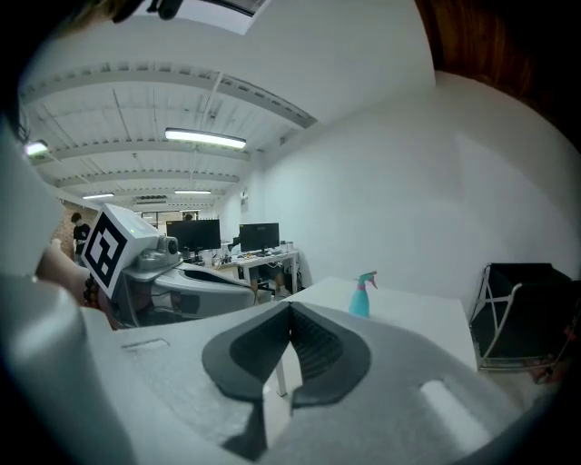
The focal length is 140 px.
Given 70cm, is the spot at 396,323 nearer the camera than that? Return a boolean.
true
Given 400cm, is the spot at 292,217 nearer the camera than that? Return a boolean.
true
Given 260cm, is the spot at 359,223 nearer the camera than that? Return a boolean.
true
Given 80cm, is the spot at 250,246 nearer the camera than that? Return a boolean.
false
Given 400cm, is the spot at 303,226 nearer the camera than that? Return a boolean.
true
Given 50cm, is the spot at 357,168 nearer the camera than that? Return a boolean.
false
